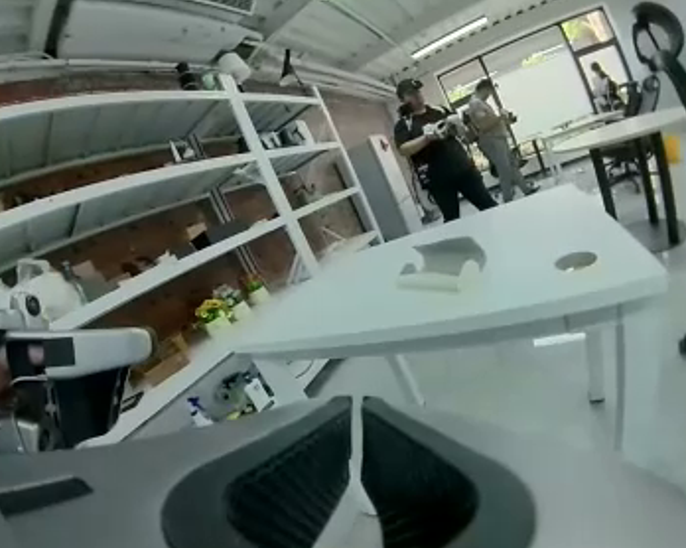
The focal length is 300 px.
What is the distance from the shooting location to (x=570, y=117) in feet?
13.44

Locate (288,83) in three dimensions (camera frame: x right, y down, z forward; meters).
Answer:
(-0.503, -1.702, 2.368)

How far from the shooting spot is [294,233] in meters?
1.82

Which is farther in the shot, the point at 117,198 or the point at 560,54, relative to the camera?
the point at 560,54

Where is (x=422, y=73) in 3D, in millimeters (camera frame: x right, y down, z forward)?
(1514, -3848, 4911)

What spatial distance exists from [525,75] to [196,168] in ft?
18.94

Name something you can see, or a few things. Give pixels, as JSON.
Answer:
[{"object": "case", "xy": [444, 267]}]

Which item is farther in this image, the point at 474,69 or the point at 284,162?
the point at 474,69

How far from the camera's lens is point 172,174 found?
4.253 ft

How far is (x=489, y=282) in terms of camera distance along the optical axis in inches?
16.63

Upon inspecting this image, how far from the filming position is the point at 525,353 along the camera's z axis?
4.054 ft

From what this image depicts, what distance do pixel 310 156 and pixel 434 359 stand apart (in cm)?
189.7

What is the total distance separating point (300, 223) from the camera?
284.7 centimetres

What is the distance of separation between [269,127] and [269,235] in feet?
3.32

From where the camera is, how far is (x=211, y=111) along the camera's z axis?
1.72 m

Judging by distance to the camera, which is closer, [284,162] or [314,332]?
[314,332]

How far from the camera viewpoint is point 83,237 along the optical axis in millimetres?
1406

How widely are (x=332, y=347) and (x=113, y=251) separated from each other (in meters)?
1.71
